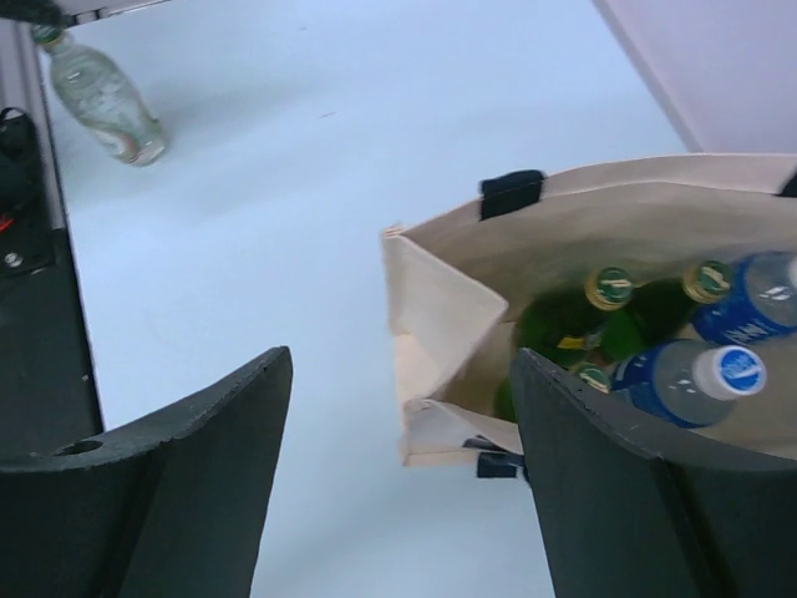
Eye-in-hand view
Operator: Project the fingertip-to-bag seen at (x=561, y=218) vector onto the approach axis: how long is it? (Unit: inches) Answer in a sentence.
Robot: The axial distance from the jaws to the bag seen at (x=561, y=218) is 6.4 inches.
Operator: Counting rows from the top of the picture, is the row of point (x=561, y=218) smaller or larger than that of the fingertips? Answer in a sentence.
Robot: The row number is smaller for point (x=561, y=218).
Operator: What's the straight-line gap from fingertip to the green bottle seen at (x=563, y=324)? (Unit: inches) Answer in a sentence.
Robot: Measured from the fingertips, the green bottle seen at (x=563, y=324) is 9.9 inches away.
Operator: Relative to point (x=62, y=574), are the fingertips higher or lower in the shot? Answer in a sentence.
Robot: In the shot, the fingertips appear higher than point (x=62, y=574).
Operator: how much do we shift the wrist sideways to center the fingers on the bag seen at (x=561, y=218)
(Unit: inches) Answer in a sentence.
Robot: Seen from the wrist camera, the bag seen at (x=561, y=218) is offset from the fingertips by 4.1 inches right.
